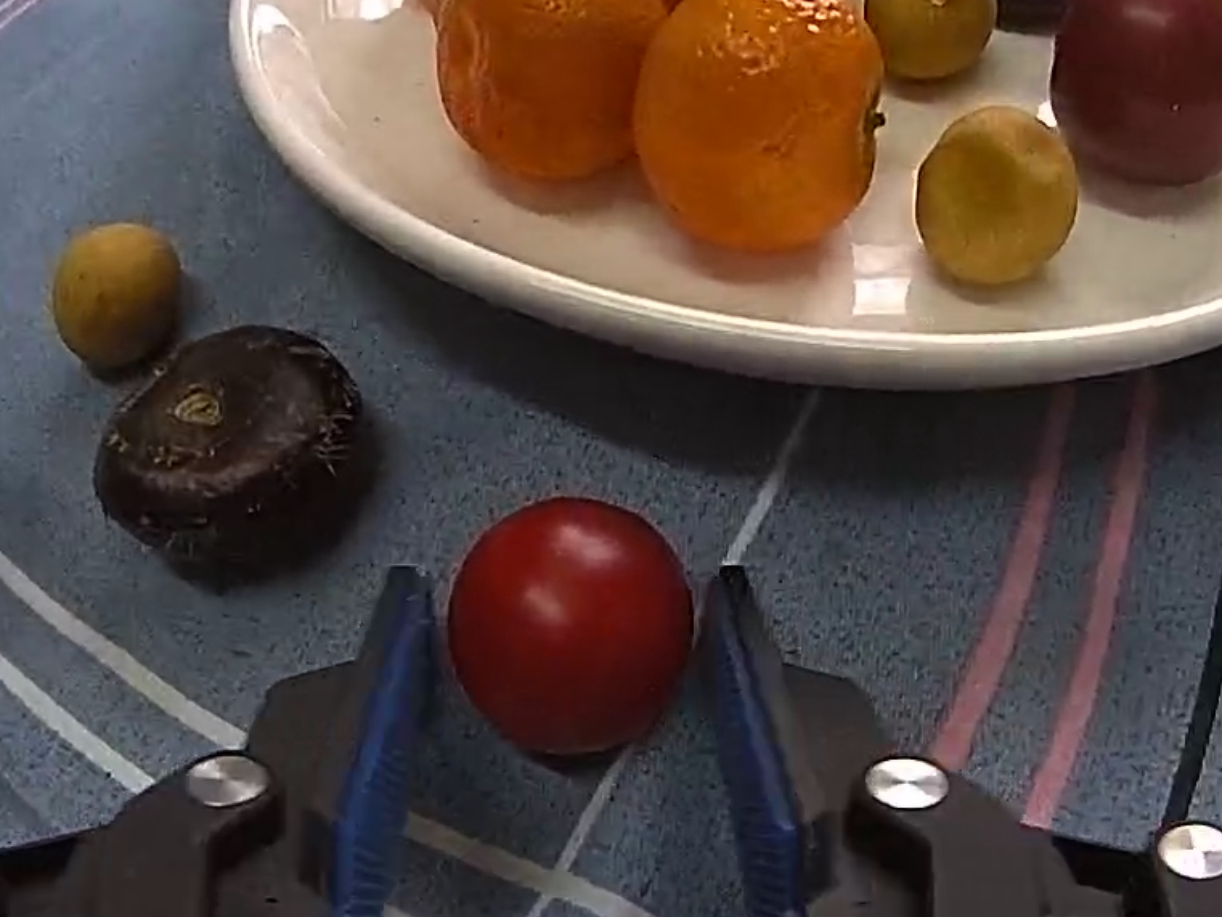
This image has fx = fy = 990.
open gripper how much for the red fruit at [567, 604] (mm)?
29

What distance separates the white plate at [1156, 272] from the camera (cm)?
14.2

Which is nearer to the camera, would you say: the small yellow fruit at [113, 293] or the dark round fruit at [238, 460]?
dark round fruit

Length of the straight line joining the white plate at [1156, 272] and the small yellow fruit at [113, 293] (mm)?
178

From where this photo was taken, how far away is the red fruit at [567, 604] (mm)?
108

